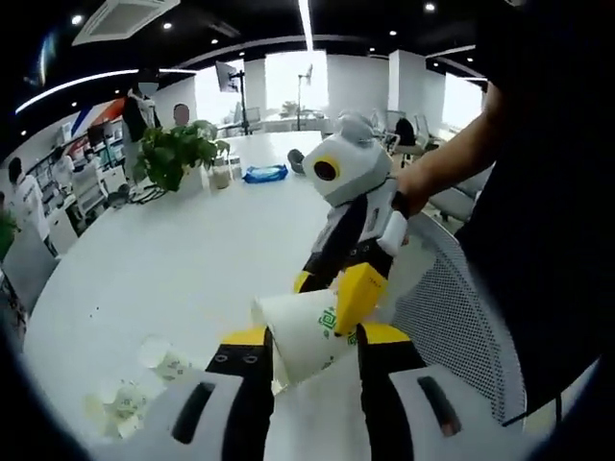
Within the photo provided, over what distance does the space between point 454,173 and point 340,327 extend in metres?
0.27

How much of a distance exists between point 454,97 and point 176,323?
5782mm

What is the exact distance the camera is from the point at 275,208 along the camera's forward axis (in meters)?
0.59

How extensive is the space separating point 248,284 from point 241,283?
0.046 ft

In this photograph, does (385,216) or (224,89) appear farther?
(224,89)

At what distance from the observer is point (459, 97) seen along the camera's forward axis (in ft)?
10.12

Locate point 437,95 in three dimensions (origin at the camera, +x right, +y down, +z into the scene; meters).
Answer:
(2.957, -3.182, 3.334)

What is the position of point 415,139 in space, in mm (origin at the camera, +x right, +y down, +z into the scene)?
(1525, -1338, 2523)

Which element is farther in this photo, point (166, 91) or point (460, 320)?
point (166, 91)

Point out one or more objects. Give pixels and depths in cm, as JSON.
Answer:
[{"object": "potted plant", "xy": [173, 154], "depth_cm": 52.7}, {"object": "white table", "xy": [192, 259], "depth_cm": 41.6}]

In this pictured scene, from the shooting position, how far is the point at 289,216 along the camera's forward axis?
557mm

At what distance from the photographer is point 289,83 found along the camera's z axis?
168.10 inches

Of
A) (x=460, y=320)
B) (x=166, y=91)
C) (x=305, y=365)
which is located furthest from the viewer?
(x=166, y=91)

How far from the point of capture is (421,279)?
0.27 metres

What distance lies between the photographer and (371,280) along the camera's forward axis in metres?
0.13

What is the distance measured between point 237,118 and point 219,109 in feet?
11.67

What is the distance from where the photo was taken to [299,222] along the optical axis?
536 millimetres

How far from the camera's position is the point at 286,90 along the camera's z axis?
14.368 feet
